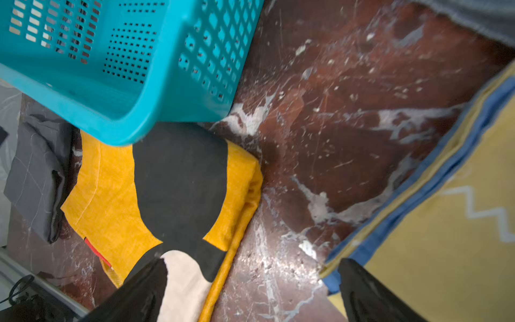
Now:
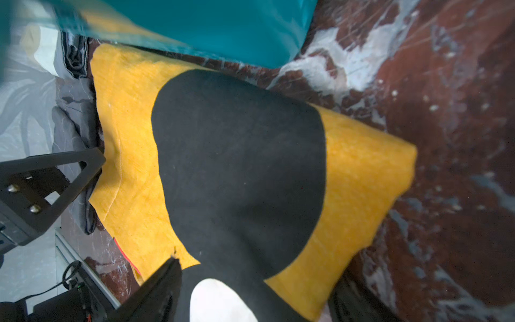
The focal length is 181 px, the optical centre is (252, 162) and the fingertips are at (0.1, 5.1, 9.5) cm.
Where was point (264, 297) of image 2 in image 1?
[202, 247]
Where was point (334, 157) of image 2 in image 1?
[229, 165]
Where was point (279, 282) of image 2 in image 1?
[209, 235]
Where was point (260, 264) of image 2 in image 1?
[201, 229]
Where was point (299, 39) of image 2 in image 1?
[224, 107]
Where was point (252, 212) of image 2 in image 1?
[197, 200]
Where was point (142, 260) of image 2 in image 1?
[112, 252]
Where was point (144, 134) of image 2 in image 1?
[125, 152]
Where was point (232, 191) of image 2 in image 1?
[186, 189]
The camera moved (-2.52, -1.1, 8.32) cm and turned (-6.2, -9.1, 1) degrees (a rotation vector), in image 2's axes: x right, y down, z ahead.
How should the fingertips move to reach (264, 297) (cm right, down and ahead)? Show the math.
Match in image 1: (202, 247)
Lens distortion: small
Corrected for the turn = (202, 247) rotated by (6.2, 9.1, -1) degrees = (235, 223)
Disparity in y = 223 - 297 = -74 px
Pixels from centre = 223 - 162 = 61 px
Depth = (focal length * move down - pixels from centre * move ahead) / disparity = (181 * (-1.1) - 61 * 8.32) / (-74) = (-199.1 - 507.52) / (-74) = -706.62 / (-74) = 9.5 cm
Right of the camera: about 0.6 cm
Down from the camera: about 6.7 cm
From the fingertips = (right, down, depth) - fingertips = (0.6, 6.7, 9.5) - (0.1, 5.1, 9.5) = (0.5, 1.6, 0.0) cm
Would closing now pinch that exact spot? maybe
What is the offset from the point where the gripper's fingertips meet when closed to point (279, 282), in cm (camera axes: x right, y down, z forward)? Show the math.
Match in image 1: (209, 235)
Lens distortion: small
Corrected for the turn = (209, 235) rotated by (6.2, 9.1, -1) degrees = (241, 212)
Disparity in y = 212 - 282 = -70 px
Pixels from centre = 212 - 162 = 50 px
Depth = (focal length * move down - pixels from centre * move ahead) / disparity = (181 * (-1.1) - 50 * 8.32) / (-70) = (-199.1 - 416) / (-70) = -615.1 / (-70) = 8.8 cm
Right of the camera: about 1.3 cm
Down from the camera: about 5.5 cm
From the fingertips = (right, down, depth) - fingertips = (1.3, 5.5, 8.8) - (0.1, 5.1, 9.5) = (1.2, 0.4, -0.7) cm
Would closing now pinch that exact spot? yes
